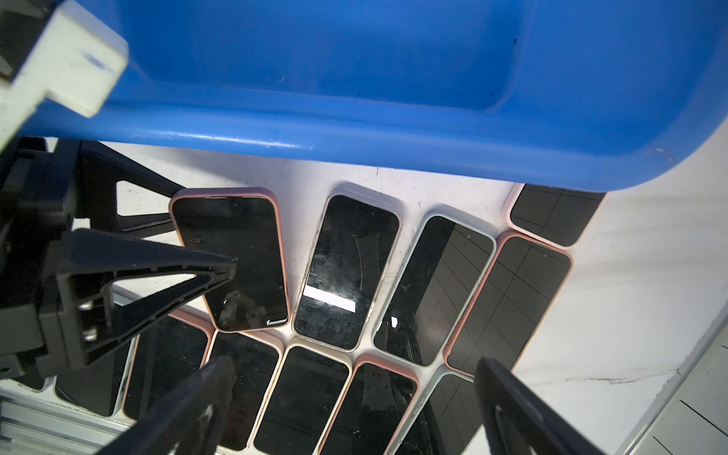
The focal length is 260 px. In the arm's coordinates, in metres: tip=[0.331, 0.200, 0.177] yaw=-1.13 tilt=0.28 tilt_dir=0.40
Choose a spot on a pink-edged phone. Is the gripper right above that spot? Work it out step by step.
Pink-edged phone: pixel (552, 214)
Spot straight below the gripper: (355, 252)
Gap right in the image ≈ 0.182 m
Gap up in the image ≈ 0.037 m
Image right, in the arm's axes = (cos(yaw), sin(yaw)) = (cos(-1.13), sin(-1.13)) = (0.427, -0.904)
Image up, in the arm's axes = (-sin(yaw), cos(yaw)) = (0.904, 0.427)
Move = gap right * image right + gap up * image up = 0.182 * (0.427, -0.904) + 0.037 * (0.904, 0.427) = (0.111, -0.149) m
Target = tip + move = (0.331, 0.200) + (0.111, -0.149) = (0.442, 0.051) m
Length of the move = sqrt(0.111^2 + (-0.149)^2) = 0.186 m
Lined up (within 0.02 m)? 0.186 >= 0.02, so no
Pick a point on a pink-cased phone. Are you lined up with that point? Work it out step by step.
Pink-cased phone: pixel (211, 193)
Spot straight below the gripper: (355, 252)
Gap right in the image ≈ -0.097 m
Gap up in the image ≈ 0.056 m
Image right, in the arm's axes = (cos(yaw), sin(yaw)) = (cos(-1.13), sin(-1.13)) = (0.427, -0.904)
Image up, in the arm's axes = (-sin(yaw), cos(yaw)) = (0.904, 0.427)
Move = gap right * image right + gap up * image up = -0.097 * (0.427, -0.904) + 0.056 * (0.904, 0.427) = (0.009, 0.112) m
Target = tip + move = (0.331, 0.200) + (0.009, 0.112) = (0.340, 0.312) m
Length of the move = sqrt(0.009^2 + 0.112^2) = 0.112 m
Lined up (within 0.02 m)? 0.112 >= 0.02, so no
